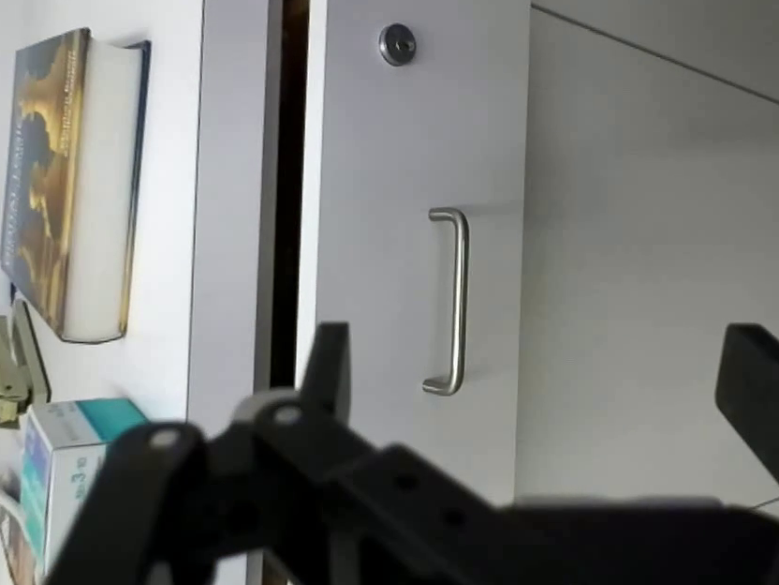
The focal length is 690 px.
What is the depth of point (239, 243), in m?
0.384
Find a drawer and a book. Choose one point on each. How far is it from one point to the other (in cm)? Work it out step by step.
Drawer: pixel (398, 184), depth: about 39.5 cm
Book: pixel (75, 184), depth: about 42.8 cm
Gap across the image: about 20.1 cm
Depth gap = 42.8 - 39.5 = 3.3 cm
Total distance = sqrt(gap across the image^2 + depth gap^2) = sqrt(20.1^2 + 3.3^2) = 20.4 cm
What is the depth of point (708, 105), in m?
0.721
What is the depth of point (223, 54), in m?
0.379
